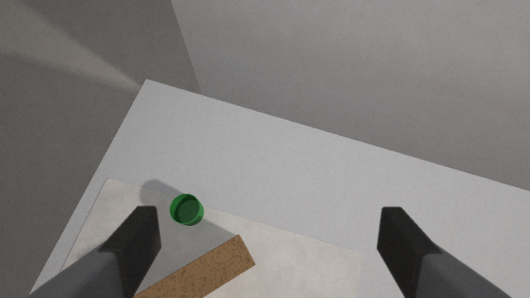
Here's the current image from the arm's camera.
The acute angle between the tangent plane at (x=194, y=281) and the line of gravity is 90°.
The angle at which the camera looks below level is 69°.
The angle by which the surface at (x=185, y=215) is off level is 0°.
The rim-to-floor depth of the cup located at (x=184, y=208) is 5 cm.
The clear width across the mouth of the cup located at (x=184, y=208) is 5 cm.
